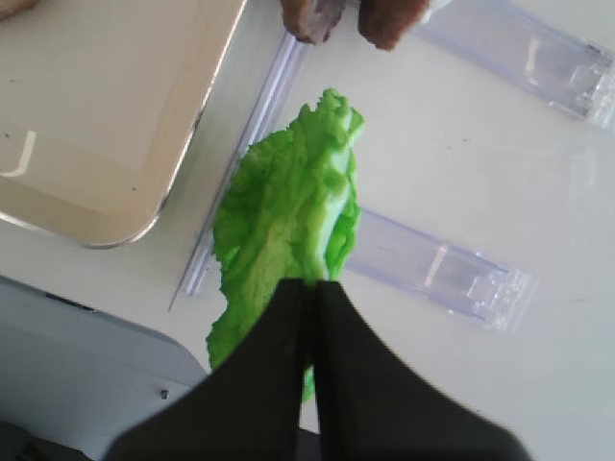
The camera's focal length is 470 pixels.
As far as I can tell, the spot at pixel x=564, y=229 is 26.9cm from the camera.
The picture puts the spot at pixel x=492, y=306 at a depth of 27.2cm.
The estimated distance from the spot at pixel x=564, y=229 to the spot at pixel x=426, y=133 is 10.0cm.
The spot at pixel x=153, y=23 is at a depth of 21.9cm.
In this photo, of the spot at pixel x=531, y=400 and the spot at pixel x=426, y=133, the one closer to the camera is the spot at pixel x=426, y=133.
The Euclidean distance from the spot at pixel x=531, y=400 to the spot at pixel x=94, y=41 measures 31.0cm.
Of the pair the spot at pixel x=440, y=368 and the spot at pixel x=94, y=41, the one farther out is the spot at pixel x=440, y=368.
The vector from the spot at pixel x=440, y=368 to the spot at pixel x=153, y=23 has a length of 23.9cm.
